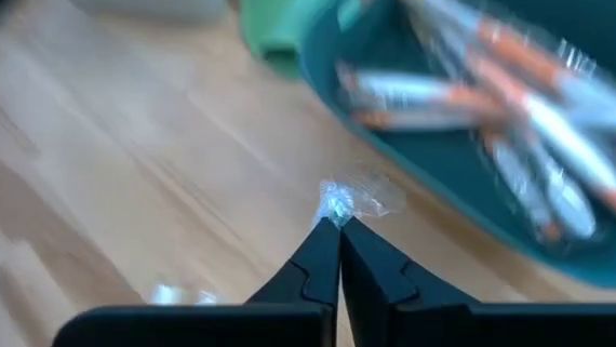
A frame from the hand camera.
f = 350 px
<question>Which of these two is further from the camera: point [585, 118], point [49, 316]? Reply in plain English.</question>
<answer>My answer is point [49, 316].</answer>
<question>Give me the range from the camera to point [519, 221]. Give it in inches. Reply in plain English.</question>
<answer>Its depth is about 8.4 in.</answer>
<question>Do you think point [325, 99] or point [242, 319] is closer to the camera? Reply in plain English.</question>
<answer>Point [242, 319], it seems.</answer>
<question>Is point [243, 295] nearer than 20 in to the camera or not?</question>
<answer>yes</answer>
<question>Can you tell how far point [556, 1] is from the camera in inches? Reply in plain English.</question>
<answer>Its depth is about 7.8 in.</answer>
